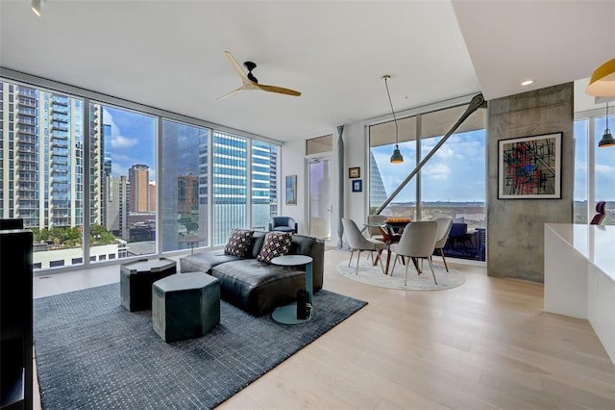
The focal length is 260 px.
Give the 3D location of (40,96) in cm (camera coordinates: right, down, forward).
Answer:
(-408, -165, 393)

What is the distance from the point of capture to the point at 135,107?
4.73 meters

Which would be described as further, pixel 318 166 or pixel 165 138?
pixel 318 166

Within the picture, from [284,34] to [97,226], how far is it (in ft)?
14.2

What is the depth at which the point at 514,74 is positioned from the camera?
3.09 metres

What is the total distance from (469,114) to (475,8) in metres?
2.82

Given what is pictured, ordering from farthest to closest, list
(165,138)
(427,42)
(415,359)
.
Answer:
1. (165,138)
2. (427,42)
3. (415,359)

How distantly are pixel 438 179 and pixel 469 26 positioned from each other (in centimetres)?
310

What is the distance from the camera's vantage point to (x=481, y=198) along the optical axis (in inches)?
176

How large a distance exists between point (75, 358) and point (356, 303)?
2391 millimetres

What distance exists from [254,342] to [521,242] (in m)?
3.96

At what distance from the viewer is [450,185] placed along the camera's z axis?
4.79 m

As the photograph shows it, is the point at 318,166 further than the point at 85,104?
Yes

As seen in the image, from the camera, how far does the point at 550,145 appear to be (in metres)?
3.54

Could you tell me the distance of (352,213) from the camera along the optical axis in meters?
6.10

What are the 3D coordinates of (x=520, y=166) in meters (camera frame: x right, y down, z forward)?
(3.12, -0.57, 3.76)

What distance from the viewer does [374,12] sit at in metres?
2.45

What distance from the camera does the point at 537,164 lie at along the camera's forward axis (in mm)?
3643

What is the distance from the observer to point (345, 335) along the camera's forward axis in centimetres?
217

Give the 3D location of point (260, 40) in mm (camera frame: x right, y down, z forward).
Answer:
(-526, -1851, 2902)

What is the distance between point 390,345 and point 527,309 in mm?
1764

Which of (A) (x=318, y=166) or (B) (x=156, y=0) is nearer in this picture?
(B) (x=156, y=0)

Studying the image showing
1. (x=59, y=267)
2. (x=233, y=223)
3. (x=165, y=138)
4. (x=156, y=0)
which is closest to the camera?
(x=156, y=0)
